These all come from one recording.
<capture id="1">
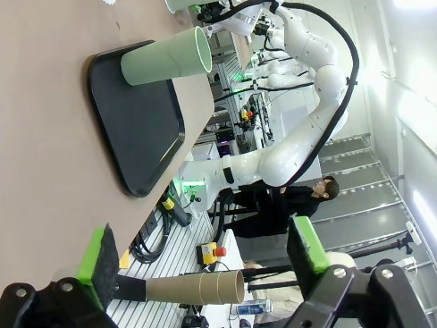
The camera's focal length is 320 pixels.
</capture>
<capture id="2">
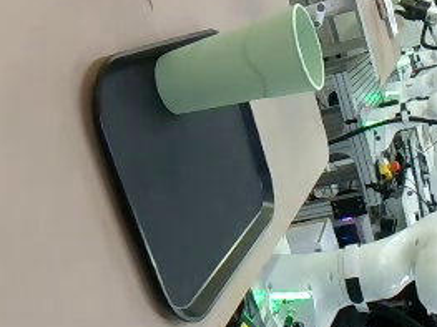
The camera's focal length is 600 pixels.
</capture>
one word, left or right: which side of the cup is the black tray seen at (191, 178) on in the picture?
Left.
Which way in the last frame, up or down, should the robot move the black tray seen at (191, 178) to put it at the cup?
Up.
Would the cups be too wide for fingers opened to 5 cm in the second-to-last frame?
Yes.
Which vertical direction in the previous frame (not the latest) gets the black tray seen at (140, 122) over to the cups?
Up.
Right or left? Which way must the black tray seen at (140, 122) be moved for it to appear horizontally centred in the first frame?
Right.
